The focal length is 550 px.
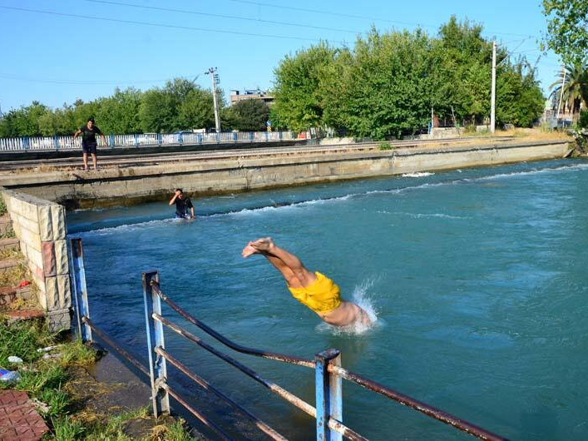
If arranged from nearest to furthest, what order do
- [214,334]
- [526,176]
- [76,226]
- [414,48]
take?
[214,334] < [76,226] < [526,176] < [414,48]

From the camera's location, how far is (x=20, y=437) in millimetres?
3884

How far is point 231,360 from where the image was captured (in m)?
3.48

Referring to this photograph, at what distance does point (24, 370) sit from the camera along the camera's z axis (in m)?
4.99

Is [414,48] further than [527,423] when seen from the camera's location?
Yes

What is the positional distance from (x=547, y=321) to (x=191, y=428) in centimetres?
608

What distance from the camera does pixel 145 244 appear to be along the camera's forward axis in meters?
14.9

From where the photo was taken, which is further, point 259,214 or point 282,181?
point 282,181

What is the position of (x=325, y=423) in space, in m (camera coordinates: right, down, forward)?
(0.15, 0.98, 2.66)

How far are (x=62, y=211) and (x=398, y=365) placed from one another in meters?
4.43

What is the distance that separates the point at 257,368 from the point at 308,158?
2046 cm

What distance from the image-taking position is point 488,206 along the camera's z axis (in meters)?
19.1

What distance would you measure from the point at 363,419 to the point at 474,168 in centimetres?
3013

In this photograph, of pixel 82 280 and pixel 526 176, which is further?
pixel 526 176

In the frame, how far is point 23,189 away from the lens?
1832cm

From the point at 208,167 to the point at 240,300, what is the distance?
1408cm

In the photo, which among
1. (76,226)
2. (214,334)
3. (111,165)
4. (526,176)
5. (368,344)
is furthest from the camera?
(526,176)

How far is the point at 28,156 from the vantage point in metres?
33.4

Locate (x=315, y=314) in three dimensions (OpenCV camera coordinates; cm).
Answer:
(35, 151, 885)

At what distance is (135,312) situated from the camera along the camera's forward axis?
921 centimetres

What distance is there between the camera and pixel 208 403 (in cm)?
561

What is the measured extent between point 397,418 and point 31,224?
15.2 feet

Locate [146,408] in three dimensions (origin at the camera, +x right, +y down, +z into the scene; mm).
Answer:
(-1182, 1513, 4439)
